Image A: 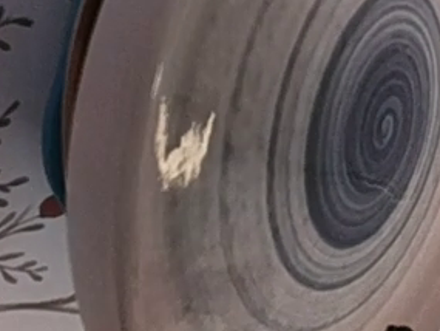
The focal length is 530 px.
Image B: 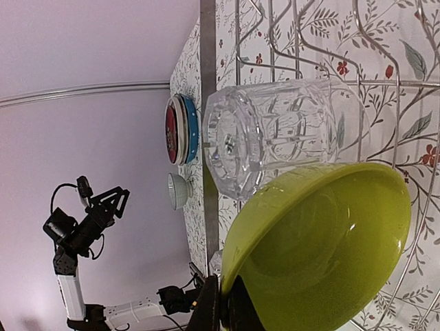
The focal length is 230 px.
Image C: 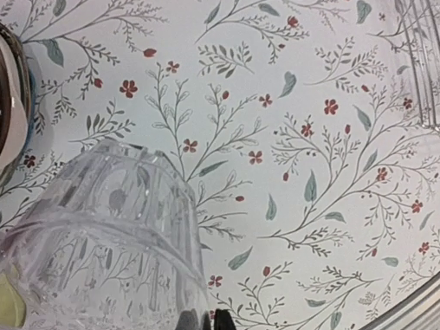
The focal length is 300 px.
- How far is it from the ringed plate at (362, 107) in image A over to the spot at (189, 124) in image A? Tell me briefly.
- Estimated: 5.4 centimeters.
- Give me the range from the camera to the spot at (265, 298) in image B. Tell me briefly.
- 13.2 centimeters.
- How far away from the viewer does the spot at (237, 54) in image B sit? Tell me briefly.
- Close to 34.6 centimeters.
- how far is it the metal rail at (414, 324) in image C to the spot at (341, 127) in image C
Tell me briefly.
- They're about 31.6 centimeters apart.
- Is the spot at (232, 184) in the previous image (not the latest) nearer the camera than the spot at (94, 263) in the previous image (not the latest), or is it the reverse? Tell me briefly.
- It's the spot at (232, 184) in the previous image (not the latest).
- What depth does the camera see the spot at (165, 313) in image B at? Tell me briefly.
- I'd say 59.6 centimeters.
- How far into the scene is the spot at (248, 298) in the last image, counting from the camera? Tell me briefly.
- Depth: 29.4 centimeters.
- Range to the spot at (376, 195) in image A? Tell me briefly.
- Approximately 14.5 centimeters.
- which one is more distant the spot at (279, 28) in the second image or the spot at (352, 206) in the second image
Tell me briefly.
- The spot at (279, 28) in the second image is the farther one.
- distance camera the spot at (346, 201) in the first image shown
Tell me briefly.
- Estimated at 13.6 centimeters.
